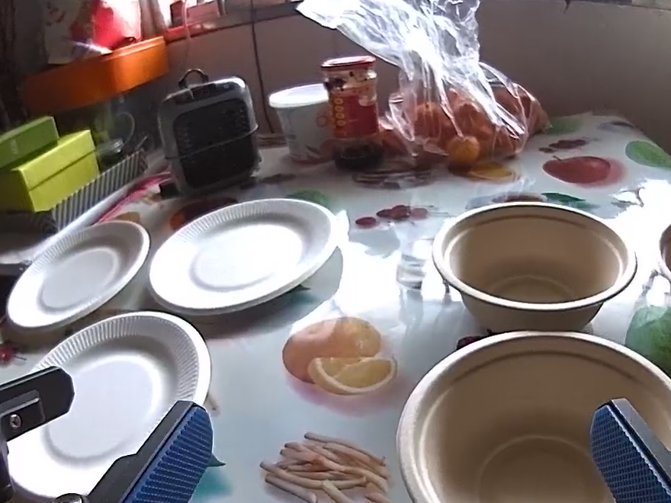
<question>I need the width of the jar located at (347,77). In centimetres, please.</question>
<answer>5.4 cm</answer>
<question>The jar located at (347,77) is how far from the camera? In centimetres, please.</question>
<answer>50.6 cm</answer>
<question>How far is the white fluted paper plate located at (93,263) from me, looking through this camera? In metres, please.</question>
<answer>0.418 m</answer>
